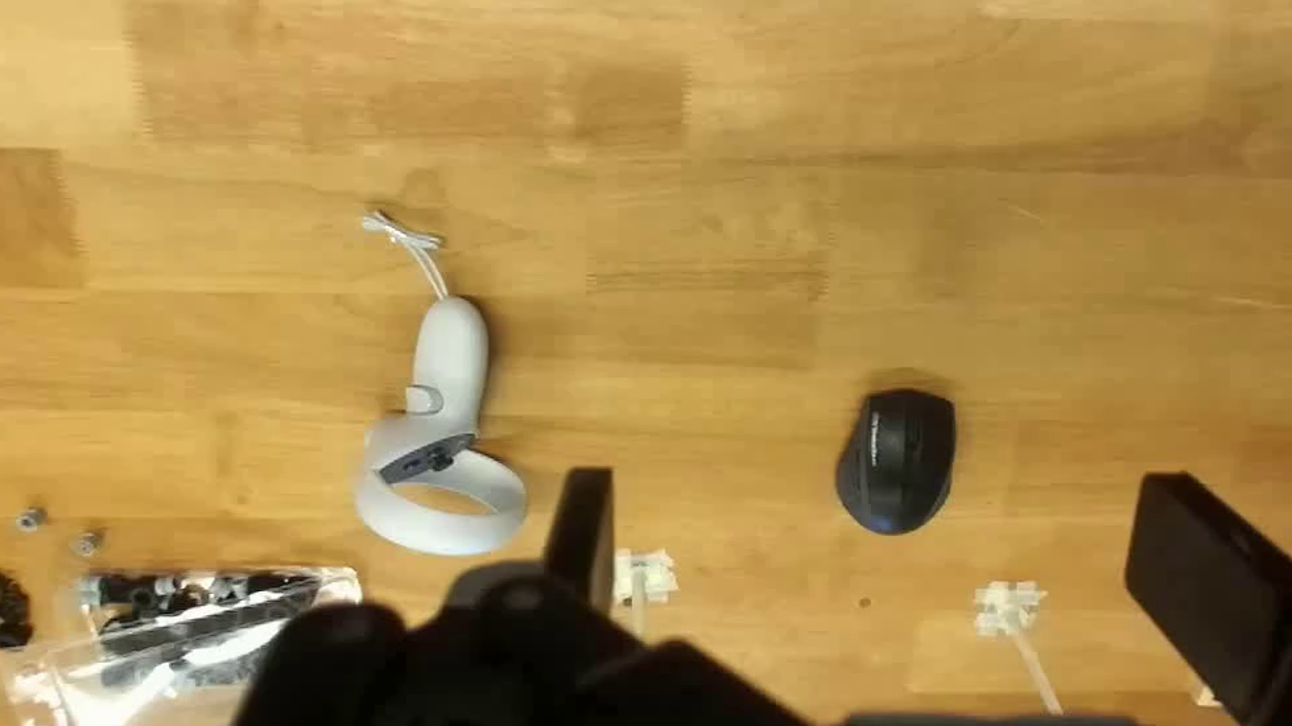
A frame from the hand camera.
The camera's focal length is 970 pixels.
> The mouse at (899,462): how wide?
Looks like 6.7 centimeters.
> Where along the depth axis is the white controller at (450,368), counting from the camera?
53.6 centimeters or so.
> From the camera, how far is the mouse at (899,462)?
The depth is 56.9 centimeters.
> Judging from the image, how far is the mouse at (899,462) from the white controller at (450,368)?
roughly 26.3 centimeters
